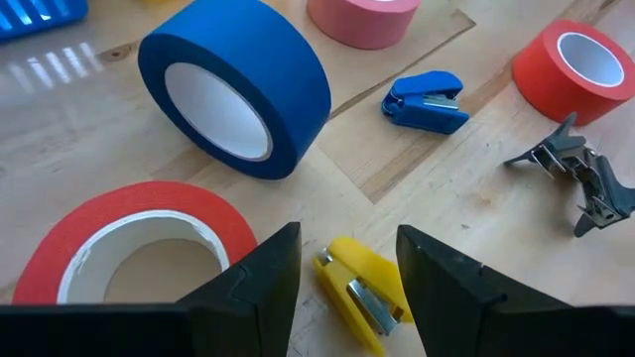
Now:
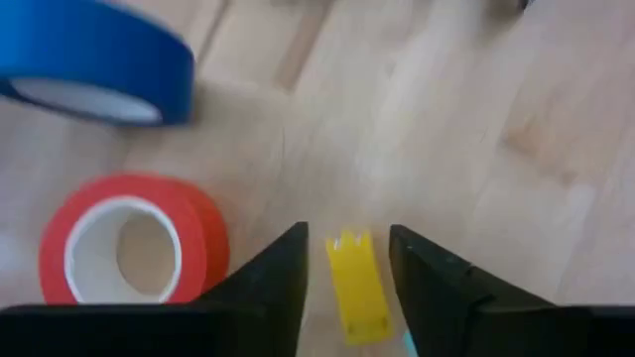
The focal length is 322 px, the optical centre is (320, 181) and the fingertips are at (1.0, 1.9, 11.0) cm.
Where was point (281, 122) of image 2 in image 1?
[354, 222]
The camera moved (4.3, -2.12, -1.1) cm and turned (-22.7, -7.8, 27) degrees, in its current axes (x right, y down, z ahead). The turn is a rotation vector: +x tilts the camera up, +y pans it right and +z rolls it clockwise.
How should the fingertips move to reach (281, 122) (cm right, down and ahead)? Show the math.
Match in image 1: (354, 222)
Lens distortion: small
Corrected for the turn = (354, 222) rotated by (22.7, 7.8, -27) degrees = (385, 64)
Shift in x = 385 - 281 = 104 px
Pixels from centre = 385 - 320 = 65 px
Depth = (focal length × move right - pixels from centre × move ahead) / shift = (322 × 4.3 - 65 × (-1.1)) / 104 = (1384.6 - (-71.5)) / 104 = 1456.1 / 104 = 14.0 cm
Right of the camera = (x - centre x) × depth / focal length = (281 - 320) × 14.0 / 322 = -1.7 cm
Down from the camera = (y - centre y) × depth / focal length = (122 - 181) × 14.0 / 322 = -2.6 cm
From the fingertips = (right, down, depth) - fingertips = (-1.7, -2.6, 14.0) - (1.0, 1.9, 11.0) = (-2.7, -4.5, 3.0) cm
Between the fingers? no
